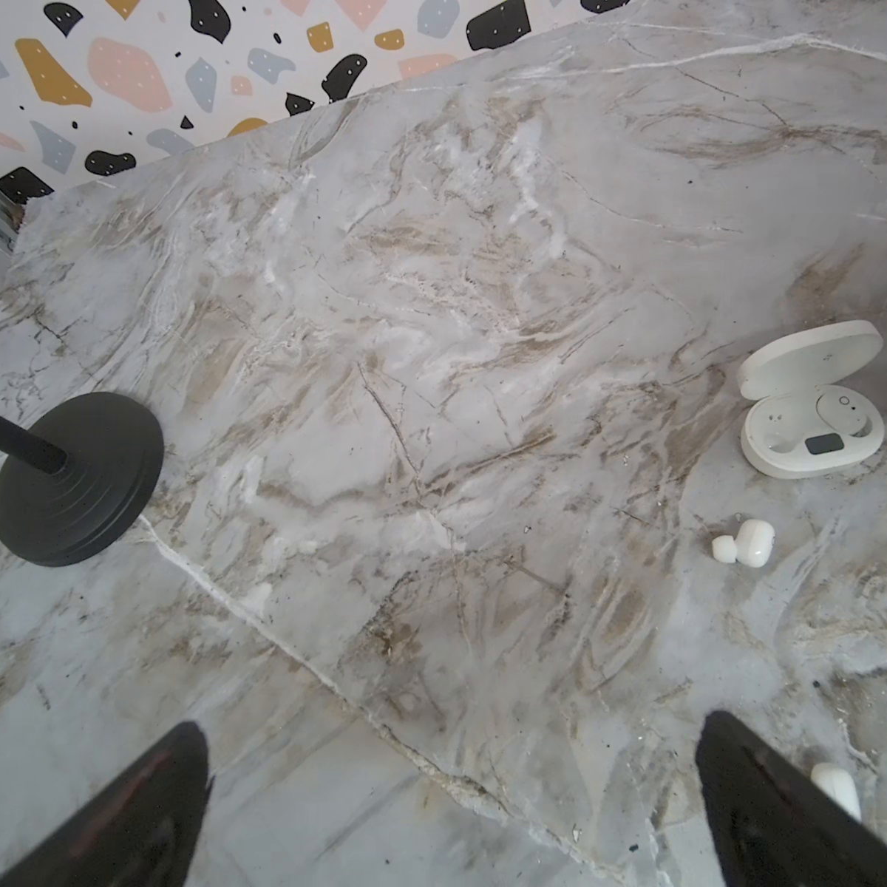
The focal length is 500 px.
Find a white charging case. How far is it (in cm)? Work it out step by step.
Pixel: (811, 429)
Opposite edges: (808, 330), (815, 475)
Size in the image = sqrt((815 - 808)^2 + (475 - 330)^2) = 145 px
True size ≈ 6.3 cm
Depth = focal length * true size / size in the image = 500 * 6.3 / 145 = 21.7 cm
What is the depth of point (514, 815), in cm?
21.5
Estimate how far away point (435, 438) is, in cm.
29.8
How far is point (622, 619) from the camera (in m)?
0.238
